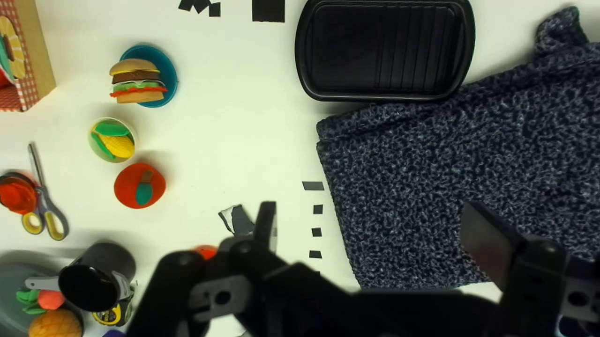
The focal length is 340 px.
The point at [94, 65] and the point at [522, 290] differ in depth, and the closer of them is the point at [522, 290].
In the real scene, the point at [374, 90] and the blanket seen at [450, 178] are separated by 18.5 cm, point to point.
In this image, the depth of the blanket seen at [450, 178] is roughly 54.6 cm.
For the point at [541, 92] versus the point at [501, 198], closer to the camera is the point at [541, 92].
